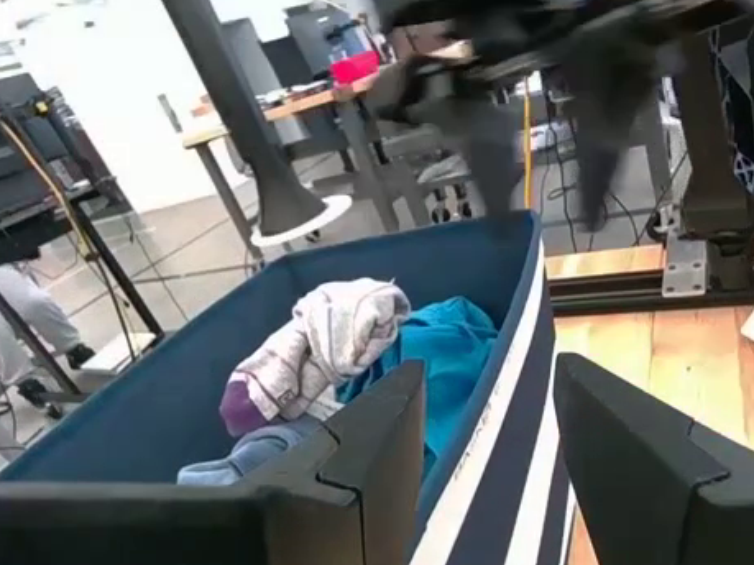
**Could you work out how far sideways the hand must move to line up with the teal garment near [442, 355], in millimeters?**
Measured sideways from the fingers, the position of the teal garment near [442, 355] is 16 millimeters to the left.

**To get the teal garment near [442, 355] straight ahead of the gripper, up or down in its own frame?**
In the gripper's own frame, the vertical direction toward the teal garment near [442, 355] is down.

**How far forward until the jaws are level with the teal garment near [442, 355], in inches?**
Moving straight along its axis, the tool tip reaches the level of the teal garment near [442, 355] after 8.9 inches.

